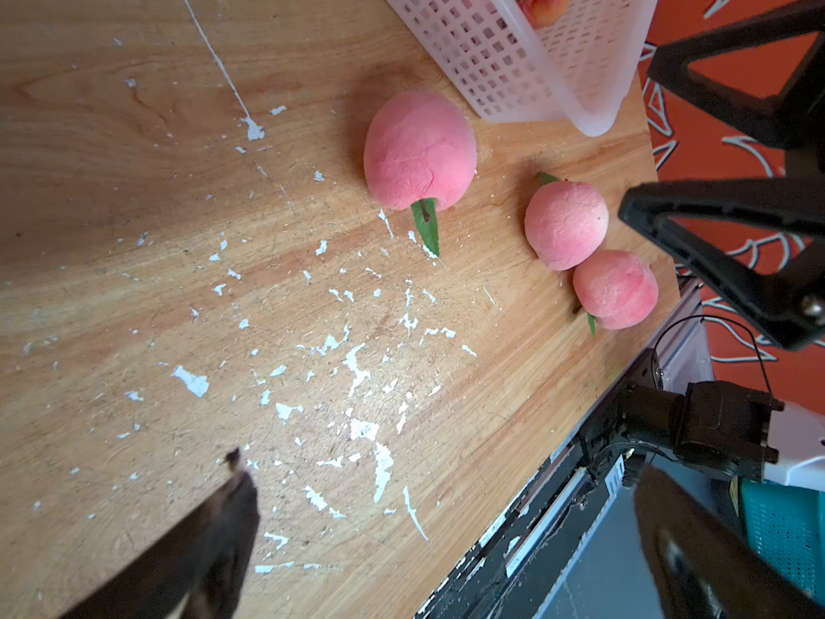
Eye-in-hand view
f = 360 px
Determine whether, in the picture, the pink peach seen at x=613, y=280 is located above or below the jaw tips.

In the picture, the pink peach seen at x=613, y=280 is above the jaw tips.

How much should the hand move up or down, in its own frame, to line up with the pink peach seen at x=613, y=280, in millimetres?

In the end effector's frame, the vertical correction needed to align with the pink peach seen at x=613, y=280 is 70 millimetres down.

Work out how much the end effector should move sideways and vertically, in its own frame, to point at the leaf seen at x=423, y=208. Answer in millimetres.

The alignment correction needed for the leaf seen at x=423, y=208 in the end effector's frame is 7 millimetres to the left and 21 millimetres up.

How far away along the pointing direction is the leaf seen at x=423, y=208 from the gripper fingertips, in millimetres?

Ignoring sideways offset, the leaf seen at x=423, y=208 is ahead of the fingertips along the approach axis by 176 millimetres.

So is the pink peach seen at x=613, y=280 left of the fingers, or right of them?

The pink peach seen at x=613, y=280 lies to the gripper's right.

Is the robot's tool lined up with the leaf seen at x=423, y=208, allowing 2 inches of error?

Yes.

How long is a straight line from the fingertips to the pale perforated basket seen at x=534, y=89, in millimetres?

The pale perforated basket seen at x=534, y=89 sits 245 millimetres from the gripper's fingertips.

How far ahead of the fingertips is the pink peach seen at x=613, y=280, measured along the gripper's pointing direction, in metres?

The forward offset of the pink peach seen at x=613, y=280 from the gripper's fingertips along the gripper's pointing direction is 0.259 metres.

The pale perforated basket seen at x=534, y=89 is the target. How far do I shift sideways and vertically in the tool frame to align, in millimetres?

The sideways and vertical offset from the gripper's axis to the pale perforated basket seen at x=534, y=89 is 69 millimetres to the right and 88 millimetres up.

